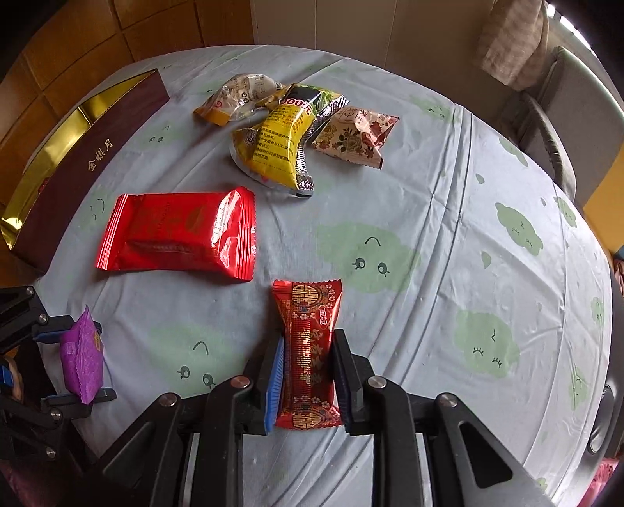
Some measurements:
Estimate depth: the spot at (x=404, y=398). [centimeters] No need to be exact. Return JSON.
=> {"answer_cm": 7}
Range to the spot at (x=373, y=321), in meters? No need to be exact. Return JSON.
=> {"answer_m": 0.13}
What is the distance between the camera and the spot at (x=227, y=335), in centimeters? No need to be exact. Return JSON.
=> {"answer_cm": 12}
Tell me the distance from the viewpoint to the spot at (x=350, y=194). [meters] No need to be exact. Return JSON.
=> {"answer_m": 0.16}
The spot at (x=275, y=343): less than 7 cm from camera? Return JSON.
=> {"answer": false}
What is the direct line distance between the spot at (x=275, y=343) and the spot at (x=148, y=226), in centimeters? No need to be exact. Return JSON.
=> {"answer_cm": 11}
